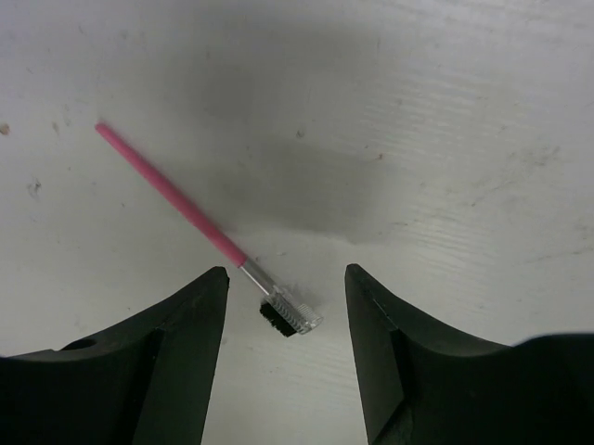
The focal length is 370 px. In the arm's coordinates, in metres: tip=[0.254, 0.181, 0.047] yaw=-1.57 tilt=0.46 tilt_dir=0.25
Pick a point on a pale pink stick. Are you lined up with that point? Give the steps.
Pale pink stick: pixel (172, 194)
Going straight down, the gripper lands at: (292, 249)
Error right in the picture ≈ -0.052 m
Error up in the picture ≈ 0.026 m
Picture right, in the arm's axes = (cos(yaw), sin(yaw)) = (cos(-1.57), sin(-1.57)) = (0.001, -1.000)
Picture up, in the arm's axes = (-sin(yaw), cos(yaw)) = (1.000, 0.001)
Move = error right · picture right + error up · picture up = -0.052 · (0.001, -1.000) + 0.026 · (1.000, 0.001) = (0.026, 0.052) m
Target = tip + move = (0.254, 0.181) + (0.026, 0.052) = (0.280, 0.233) m
Length of the move = √(0.026² + 0.052²) = 0.058 m
Lined up (within 0.02 m)? 0.058 ≥ 0.02, so no
